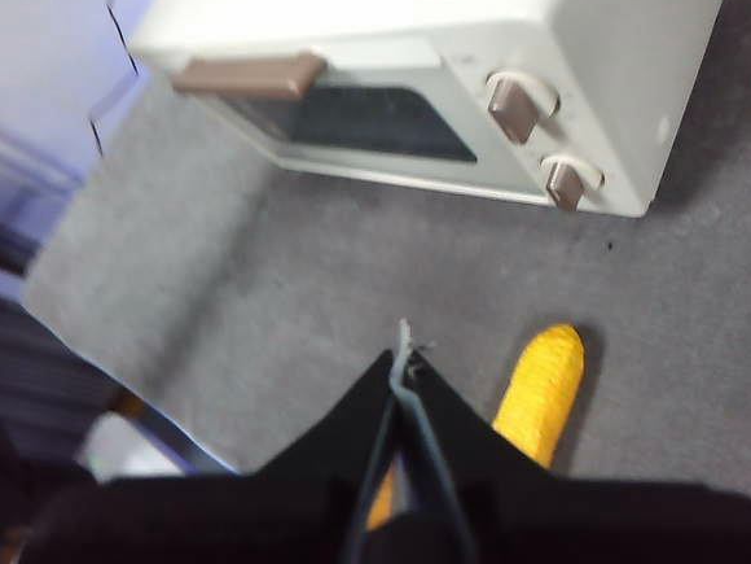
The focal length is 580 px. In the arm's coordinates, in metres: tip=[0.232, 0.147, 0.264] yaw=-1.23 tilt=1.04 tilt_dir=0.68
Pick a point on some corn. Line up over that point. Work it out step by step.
Corn: pixel (540, 394)
Where the gripper would land: (624, 523)
Error right in the image ≈ -0.027 m
Error up in the image ≈ 0.064 m
Image right, in the arm's axes = (cos(yaw), sin(yaw)) = (cos(-1.23), sin(-1.23)) = (0.334, -0.942)
Image up, in the arm's axes = (-sin(yaw), cos(yaw)) = (0.942, 0.334)
Move = error right × image right + error up × image up = -0.027 × (0.334, -0.942) + 0.064 × (0.942, 0.334) = (0.051, 0.047) m
Goal = tip + move = (0.232, 0.147) + (0.051, 0.047) = (0.283, 0.194) m
Distance to move = √(0.051² + 0.047²) = 0.069 m
Lined up before the move (within 0.02 m)? 0.069 ≥ 0.02, so no
